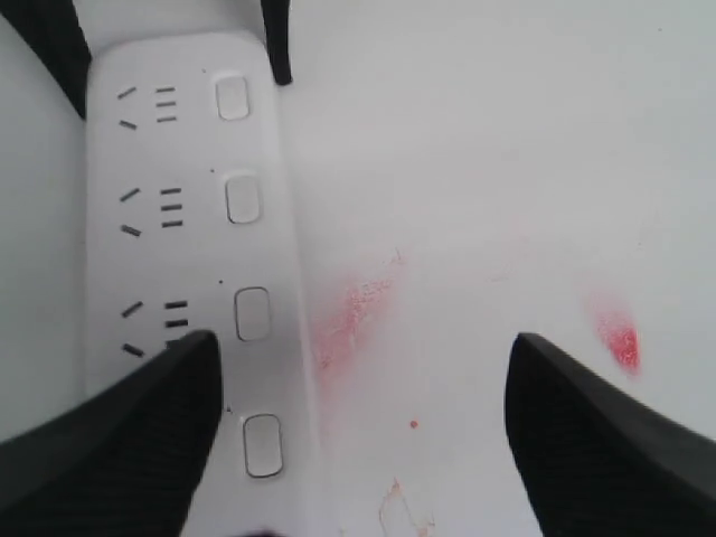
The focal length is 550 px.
the switches side-to-side offset relative to the gripper: 4 cm left.
the switches forward offset from fingertips along the gripper's axis: 7 cm.
